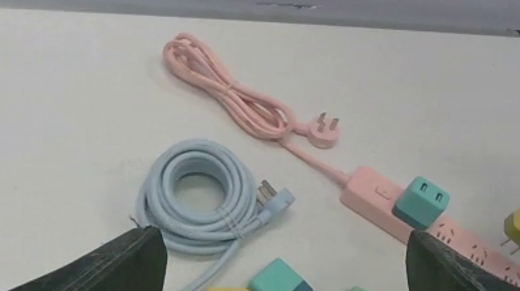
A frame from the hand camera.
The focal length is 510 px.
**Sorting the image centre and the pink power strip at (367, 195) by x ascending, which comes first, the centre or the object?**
the centre

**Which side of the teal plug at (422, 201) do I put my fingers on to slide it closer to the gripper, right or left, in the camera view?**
right

